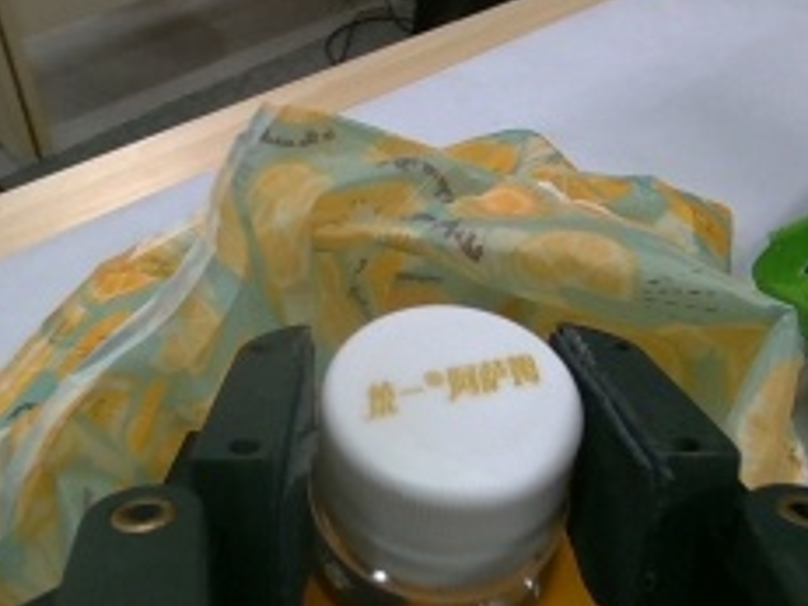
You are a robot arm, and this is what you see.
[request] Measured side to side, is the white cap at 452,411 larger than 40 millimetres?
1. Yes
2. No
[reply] 2
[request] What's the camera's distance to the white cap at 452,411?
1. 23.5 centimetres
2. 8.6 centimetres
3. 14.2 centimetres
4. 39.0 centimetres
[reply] 2
